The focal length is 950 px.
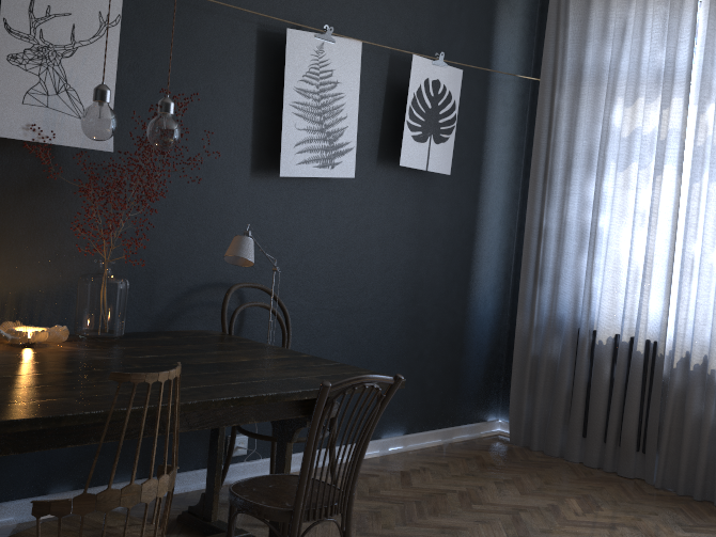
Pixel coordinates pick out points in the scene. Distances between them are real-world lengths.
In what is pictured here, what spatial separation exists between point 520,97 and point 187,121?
92.8 inches

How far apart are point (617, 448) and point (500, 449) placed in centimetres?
66

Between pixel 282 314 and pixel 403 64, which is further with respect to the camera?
pixel 403 64

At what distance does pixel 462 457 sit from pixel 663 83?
2254 mm

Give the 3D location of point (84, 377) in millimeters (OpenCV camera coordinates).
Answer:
(-800, 319, 2853)

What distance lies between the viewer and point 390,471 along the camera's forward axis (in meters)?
4.75

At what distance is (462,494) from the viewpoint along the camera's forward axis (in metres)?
4.45

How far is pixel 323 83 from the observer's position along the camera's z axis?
4379 millimetres

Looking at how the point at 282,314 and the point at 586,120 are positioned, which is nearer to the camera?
the point at 282,314

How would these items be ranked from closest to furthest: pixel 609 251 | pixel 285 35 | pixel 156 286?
pixel 156 286, pixel 285 35, pixel 609 251

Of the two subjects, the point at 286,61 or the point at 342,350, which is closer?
the point at 286,61

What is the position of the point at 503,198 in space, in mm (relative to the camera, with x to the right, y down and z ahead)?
(869, -420, 5593)

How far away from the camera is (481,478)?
4.74 m

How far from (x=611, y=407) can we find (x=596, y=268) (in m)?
0.76

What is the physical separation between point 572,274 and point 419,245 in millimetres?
880

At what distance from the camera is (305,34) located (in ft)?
14.0

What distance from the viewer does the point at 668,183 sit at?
15.9 feet

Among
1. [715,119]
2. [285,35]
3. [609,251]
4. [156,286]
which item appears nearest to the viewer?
[156,286]

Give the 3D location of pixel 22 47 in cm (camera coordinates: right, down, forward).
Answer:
(-118, -78, 339)

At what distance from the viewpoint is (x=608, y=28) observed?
16.8 ft

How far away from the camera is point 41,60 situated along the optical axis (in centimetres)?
344

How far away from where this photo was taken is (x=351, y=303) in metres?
4.80

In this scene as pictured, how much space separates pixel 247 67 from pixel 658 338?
2.50 m
